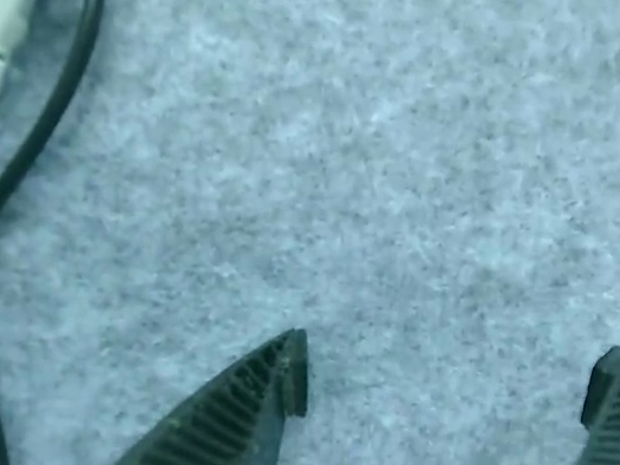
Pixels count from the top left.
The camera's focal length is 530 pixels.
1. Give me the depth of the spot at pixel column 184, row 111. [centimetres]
Approximately 12.2 centimetres
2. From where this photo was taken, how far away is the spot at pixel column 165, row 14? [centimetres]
Approximately 12.2 centimetres
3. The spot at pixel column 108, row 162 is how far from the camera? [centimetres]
Approximately 12.1 centimetres
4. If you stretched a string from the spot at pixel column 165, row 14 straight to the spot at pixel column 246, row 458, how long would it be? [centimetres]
Approximately 9.5 centimetres
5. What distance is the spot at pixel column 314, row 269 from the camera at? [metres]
Approximately 0.123 metres
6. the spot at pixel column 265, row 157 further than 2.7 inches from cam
Yes
